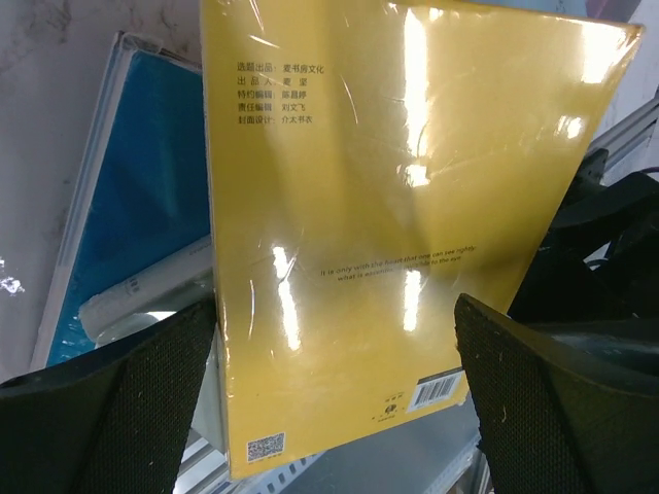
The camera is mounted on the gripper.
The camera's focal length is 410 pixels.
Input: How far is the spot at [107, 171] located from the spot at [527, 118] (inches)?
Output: Around 5.5 in.
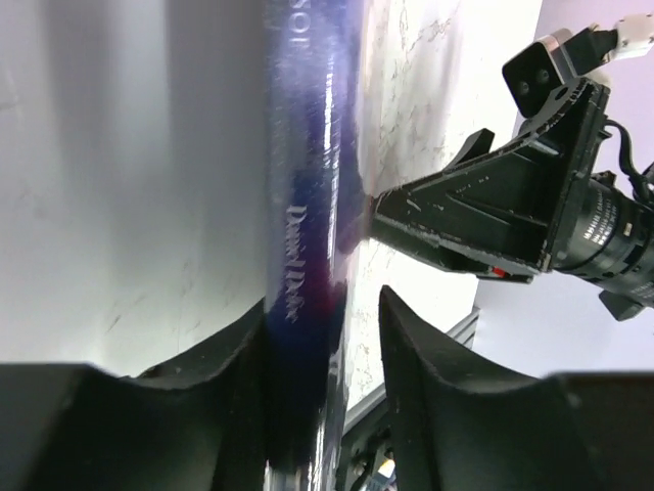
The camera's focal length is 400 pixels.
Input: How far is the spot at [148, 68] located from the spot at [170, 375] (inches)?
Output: Around 4.0 in.
